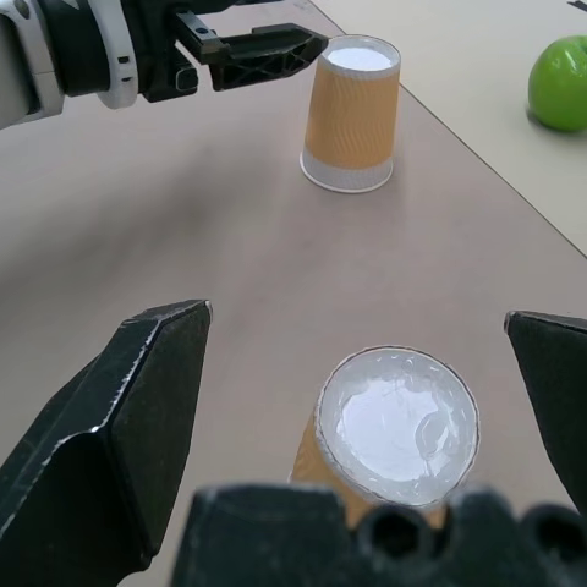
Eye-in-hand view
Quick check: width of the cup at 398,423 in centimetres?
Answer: Roughly 5.0 cm.
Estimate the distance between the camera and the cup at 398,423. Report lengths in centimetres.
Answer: It's 15.2 cm away.
